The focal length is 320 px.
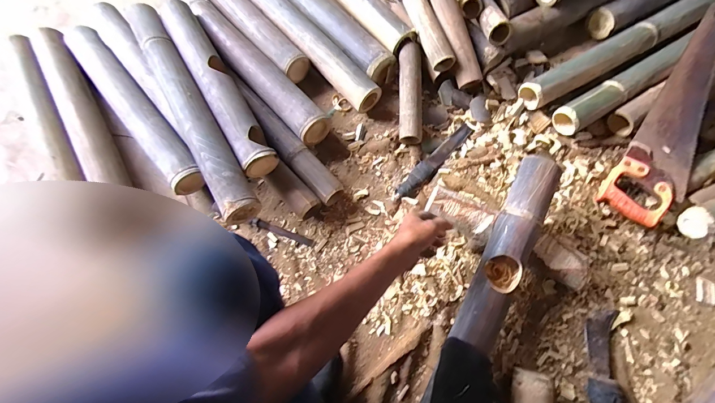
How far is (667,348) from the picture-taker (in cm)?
61.4

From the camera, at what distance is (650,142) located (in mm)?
677

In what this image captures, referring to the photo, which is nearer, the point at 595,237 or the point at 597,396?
the point at 597,396

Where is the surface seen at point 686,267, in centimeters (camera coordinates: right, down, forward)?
(66.6, 13.3, 65.6)

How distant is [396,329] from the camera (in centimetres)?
65.5

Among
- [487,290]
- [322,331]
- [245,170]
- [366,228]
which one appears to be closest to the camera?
[322,331]

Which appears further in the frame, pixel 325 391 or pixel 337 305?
pixel 325 391

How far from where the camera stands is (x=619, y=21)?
0.78 meters

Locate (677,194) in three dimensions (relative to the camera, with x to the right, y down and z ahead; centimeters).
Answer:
(63.5, -1.3, 64.4)

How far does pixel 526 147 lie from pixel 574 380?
1.562 feet

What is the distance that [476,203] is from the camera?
2.154 feet

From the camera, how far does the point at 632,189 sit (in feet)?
2.33

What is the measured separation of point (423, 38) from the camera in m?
0.76

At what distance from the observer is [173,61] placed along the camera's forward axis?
0.71 m

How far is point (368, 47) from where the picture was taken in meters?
0.77

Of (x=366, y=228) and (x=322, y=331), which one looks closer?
(x=322, y=331)

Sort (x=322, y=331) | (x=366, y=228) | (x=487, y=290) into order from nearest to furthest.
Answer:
(x=322, y=331) < (x=487, y=290) < (x=366, y=228)

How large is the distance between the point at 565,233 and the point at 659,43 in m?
0.52

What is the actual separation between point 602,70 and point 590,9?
183 mm

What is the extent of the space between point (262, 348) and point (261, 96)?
57.7 cm

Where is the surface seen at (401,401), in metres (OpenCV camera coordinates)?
(0.084, 0.380, 0.616)

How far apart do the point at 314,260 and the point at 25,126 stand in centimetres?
84.8

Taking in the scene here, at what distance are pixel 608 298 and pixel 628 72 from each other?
1.658 ft
